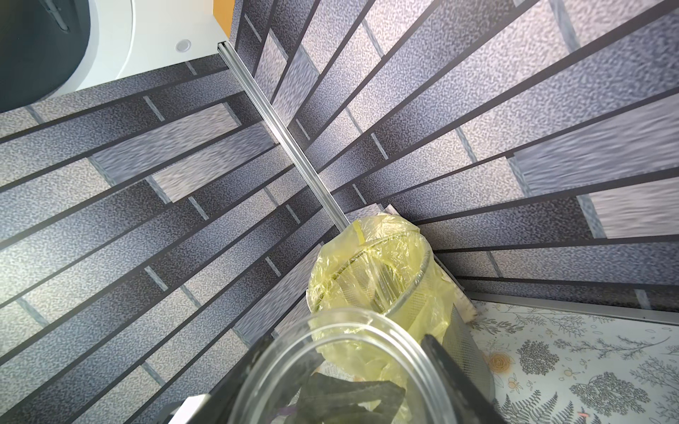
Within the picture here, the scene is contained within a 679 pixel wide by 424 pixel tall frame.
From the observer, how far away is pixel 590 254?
411mm

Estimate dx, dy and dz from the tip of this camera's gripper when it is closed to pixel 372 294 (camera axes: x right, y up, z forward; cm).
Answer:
(6.4, -11.4, 42.1)

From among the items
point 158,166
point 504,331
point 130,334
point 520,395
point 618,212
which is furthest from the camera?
point 158,166

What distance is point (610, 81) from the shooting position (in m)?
0.295

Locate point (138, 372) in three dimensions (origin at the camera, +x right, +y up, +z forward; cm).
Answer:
(-47.1, -34.2, 54.6)

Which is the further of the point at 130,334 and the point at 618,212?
the point at 130,334

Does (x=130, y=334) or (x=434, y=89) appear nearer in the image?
(x=434, y=89)

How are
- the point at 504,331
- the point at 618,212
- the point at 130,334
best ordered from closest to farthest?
1. the point at 618,212
2. the point at 504,331
3. the point at 130,334

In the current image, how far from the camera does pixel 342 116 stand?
0.621 m

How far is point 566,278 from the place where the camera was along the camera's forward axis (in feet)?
1.508

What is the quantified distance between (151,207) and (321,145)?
1.568 feet

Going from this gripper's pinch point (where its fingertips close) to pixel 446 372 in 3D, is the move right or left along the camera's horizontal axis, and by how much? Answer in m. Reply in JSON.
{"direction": "right", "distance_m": 0.033}

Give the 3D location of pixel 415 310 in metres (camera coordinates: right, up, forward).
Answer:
(0.096, -0.118, 0.313)

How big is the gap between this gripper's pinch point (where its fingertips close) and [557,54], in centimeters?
43.4

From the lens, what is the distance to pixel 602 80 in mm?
299

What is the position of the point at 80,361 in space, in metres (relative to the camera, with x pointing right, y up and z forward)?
(-0.556, -0.291, 0.502)

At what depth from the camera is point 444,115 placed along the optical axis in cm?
45.1

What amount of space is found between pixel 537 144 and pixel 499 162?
0.061 meters

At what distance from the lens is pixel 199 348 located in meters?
0.613

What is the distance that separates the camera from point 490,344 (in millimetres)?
477

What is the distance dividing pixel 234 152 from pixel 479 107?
0.652 metres

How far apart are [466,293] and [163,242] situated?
0.804 metres

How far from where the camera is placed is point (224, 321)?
0.649 metres

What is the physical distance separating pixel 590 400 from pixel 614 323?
0.134 m

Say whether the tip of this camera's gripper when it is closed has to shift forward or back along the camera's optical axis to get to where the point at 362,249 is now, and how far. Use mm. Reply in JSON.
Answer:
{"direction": "forward", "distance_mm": 420}

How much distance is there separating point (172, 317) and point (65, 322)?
18.4cm

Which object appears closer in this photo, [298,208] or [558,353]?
[558,353]
